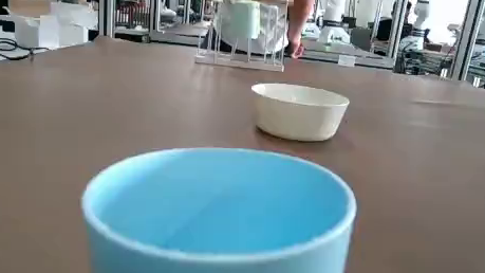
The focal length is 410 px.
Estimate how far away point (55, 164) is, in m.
0.33
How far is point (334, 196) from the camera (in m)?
0.12
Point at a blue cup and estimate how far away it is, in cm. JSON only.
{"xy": [220, 244], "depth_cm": 14.0}
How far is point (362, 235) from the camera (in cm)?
27.4
